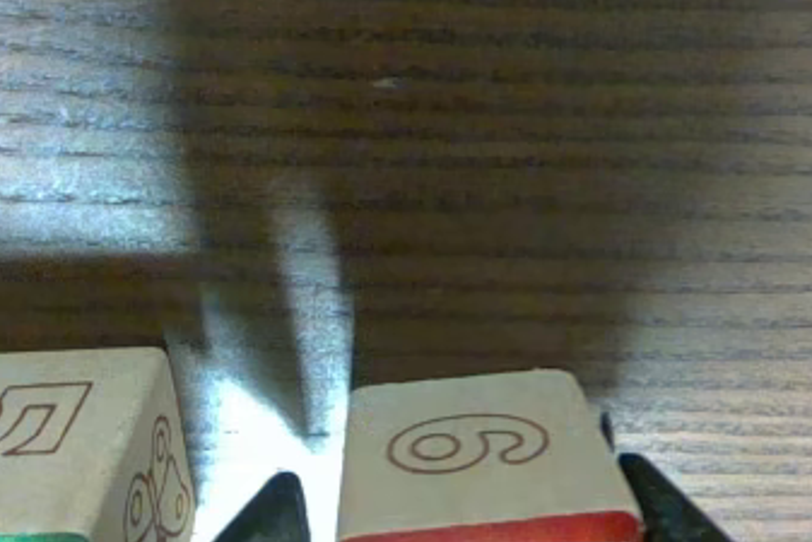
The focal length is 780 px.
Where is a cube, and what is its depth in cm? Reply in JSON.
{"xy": [490, 526], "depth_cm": 7.5}
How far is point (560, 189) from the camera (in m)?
0.09
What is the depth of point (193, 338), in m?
0.10
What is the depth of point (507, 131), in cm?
8.8
